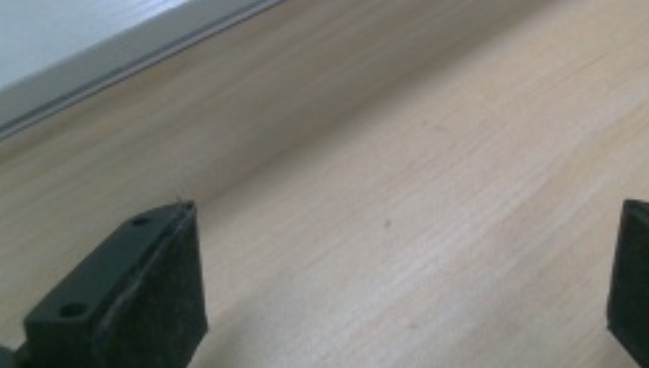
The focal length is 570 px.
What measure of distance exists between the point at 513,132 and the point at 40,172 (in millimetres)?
115

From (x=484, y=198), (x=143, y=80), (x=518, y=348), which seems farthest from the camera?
(x=143, y=80)

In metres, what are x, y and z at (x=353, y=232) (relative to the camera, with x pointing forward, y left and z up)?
(0.126, -0.007, -0.011)

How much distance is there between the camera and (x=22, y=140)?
0.141 metres

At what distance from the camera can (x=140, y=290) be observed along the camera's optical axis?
74mm

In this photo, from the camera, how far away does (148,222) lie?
3.53 inches

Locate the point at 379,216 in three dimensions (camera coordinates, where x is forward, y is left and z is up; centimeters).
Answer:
(12.9, -1.3, -0.8)

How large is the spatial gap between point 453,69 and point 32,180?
110 millimetres

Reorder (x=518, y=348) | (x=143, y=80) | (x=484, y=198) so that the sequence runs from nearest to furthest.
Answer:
(x=518, y=348)
(x=484, y=198)
(x=143, y=80)

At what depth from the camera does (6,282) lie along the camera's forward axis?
11.9 centimetres

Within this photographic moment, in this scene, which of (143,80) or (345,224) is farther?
(143,80)

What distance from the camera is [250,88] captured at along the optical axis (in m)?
0.153

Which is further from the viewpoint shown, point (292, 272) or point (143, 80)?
point (143, 80)

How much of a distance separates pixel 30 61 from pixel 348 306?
0.092 metres

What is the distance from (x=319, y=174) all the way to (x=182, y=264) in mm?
53

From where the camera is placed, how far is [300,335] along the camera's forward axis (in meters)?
0.113

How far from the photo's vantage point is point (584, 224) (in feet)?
0.419

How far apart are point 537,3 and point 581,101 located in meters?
0.041

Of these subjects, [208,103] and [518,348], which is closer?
[518,348]

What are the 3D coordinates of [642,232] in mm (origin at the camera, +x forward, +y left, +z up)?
(87, -50, -8)

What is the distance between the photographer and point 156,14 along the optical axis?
0.478 feet

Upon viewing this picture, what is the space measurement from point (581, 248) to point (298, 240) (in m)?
0.063

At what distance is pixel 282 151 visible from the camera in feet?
0.459
